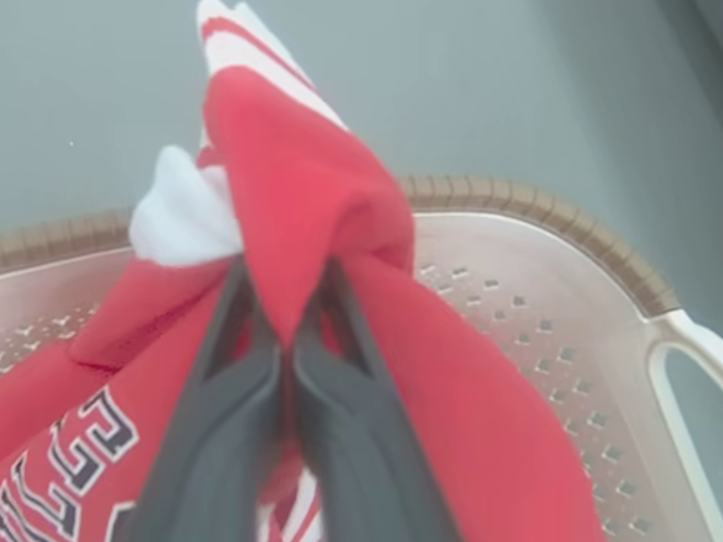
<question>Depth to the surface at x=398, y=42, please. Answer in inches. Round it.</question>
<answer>18 inches.</answer>
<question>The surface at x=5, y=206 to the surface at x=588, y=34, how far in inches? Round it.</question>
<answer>16 inches.</answer>
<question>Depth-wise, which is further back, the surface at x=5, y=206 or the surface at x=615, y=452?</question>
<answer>The surface at x=5, y=206.</answer>
